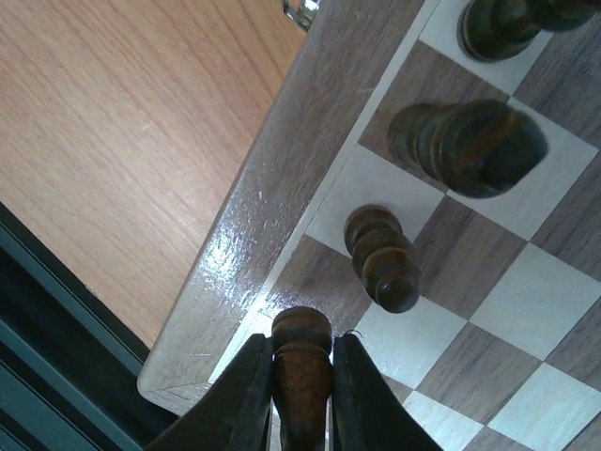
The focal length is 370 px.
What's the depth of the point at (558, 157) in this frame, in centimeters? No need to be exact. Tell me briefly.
The camera is 10 cm from the point at (558, 157).

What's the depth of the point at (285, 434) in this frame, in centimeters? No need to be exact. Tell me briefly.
The camera is 7 cm from the point at (285, 434).

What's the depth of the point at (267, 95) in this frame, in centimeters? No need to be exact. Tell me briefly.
The camera is 12 cm from the point at (267, 95).

